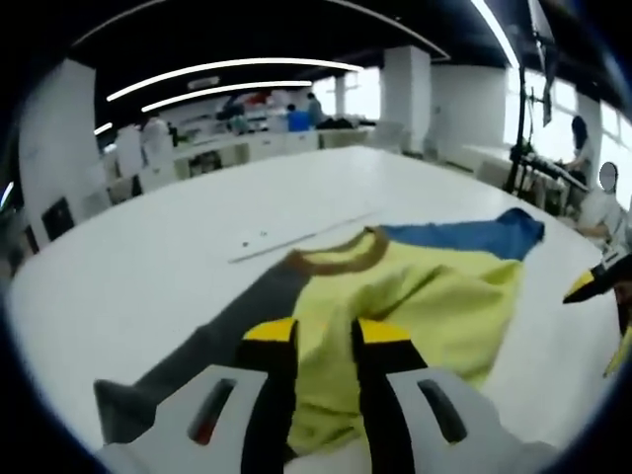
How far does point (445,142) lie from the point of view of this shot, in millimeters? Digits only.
3795
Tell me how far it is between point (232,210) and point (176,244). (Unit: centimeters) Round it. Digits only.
14
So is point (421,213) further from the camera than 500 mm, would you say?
no
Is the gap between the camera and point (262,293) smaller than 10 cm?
no
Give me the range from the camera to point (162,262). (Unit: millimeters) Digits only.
251
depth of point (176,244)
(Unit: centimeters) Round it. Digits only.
29
